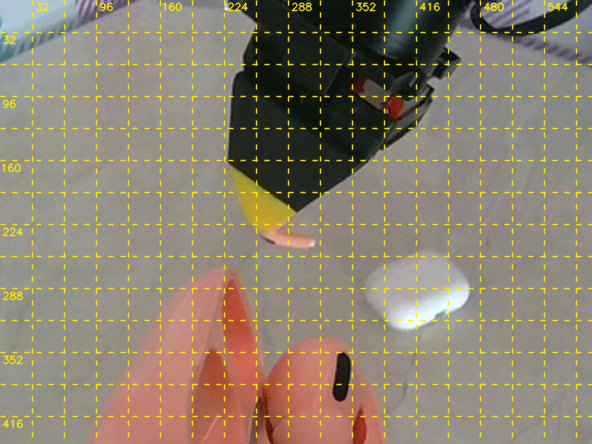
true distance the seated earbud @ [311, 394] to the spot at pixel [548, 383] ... 29.5 cm
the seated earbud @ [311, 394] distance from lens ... 9.2 cm
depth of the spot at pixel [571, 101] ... 58.2 cm
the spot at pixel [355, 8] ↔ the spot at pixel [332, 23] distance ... 1.1 cm
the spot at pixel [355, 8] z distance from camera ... 23.3 cm
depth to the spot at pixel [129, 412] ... 6.1 cm
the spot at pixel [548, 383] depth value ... 34.4 cm
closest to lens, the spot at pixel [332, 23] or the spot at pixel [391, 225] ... the spot at pixel [332, 23]
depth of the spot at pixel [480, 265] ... 41.4 cm
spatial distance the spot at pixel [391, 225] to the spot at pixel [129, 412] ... 39.1 cm
